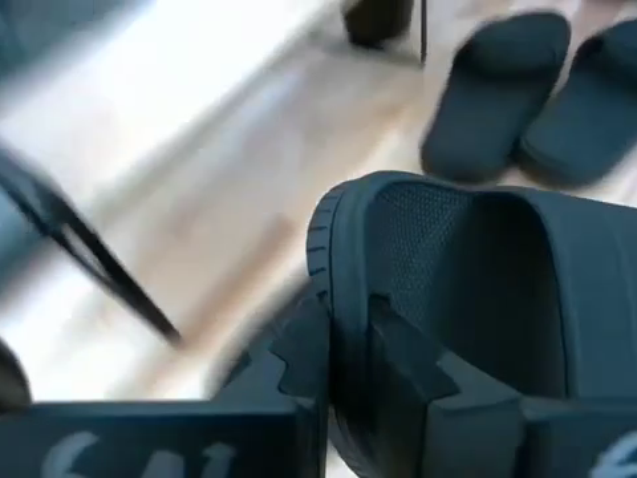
Weighing the point at (293, 113) against the point at (173, 298) for camera distance, the nearer is the point at (173, 298).
The 3D distance between the point at (508, 37) and the point at (186, 368) comes to 458 mm.
Of the point at (186, 368) and the point at (65, 449), the lower depth value goes to the point at (65, 449).
With the point at (52, 388) set to zero depth, the point at (508, 37) sits at 90 mm.
A string stretched from the point at (52, 388) to the point at (65, 449) would measure 410 mm.
The range from the camera to the point at (323, 223) is 111 mm.
The direct distance between the point at (323, 223) and the point at (293, 113) works out to 438 mm.
